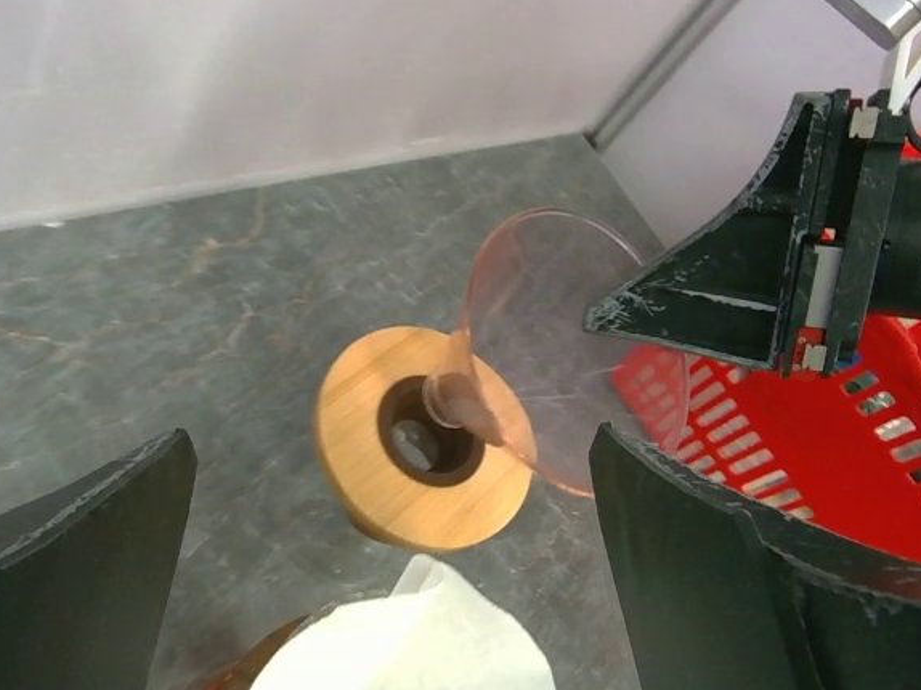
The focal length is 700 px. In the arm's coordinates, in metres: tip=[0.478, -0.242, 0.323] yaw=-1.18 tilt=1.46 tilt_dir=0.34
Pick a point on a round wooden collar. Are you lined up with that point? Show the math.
Round wooden collar: pixel (438, 507)
Spot straight below the gripper: (193, 666)
Gap right in the picture: about 0.088 m
Gap up in the picture: about 0.056 m
Picture right, in the arm's axes = (cos(yaw), sin(yaw)) = (cos(-1.18), sin(-1.18)) = (0.381, -0.925)
Picture up, in the arm's axes = (-sin(yaw), cos(yaw)) = (0.925, 0.381)
Move = gap right * picture right + gap up * picture up = 0.088 * (0.381, -0.925) + 0.056 * (0.925, 0.381) = (0.085, -0.060) m
Target = tip + move = (0.478, -0.242) + (0.085, -0.060) = (0.563, -0.302) m
Length of the move = sqrt(0.085^2 + (-0.060)^2) = 0.104 m
Lined up (within 0.02 m)? 0.104 >= 0.02, so no
